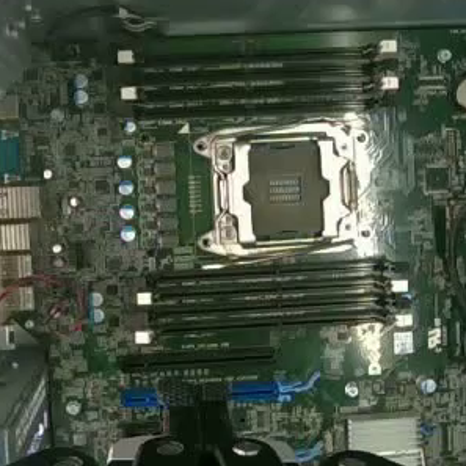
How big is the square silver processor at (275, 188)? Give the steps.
Physical span ≈ 8.9 cm
Opposite edges: (213, 192), (364, 183)
Span in the image = √((364 - 213)² + (192 - 183)²) = 151 px
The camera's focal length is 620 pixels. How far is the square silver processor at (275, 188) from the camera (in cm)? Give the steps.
Distance = focal length × physical span / span in the image = 620 × 8.9 / 151 = 36.5 cm
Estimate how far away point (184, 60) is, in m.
0.354
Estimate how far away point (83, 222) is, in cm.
35.8
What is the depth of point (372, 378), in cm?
36.6
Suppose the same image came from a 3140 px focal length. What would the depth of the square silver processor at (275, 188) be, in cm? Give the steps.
Distance = focal length × physical span / span in the image = 3140 × 8.9 / 151 = 185.1 cm
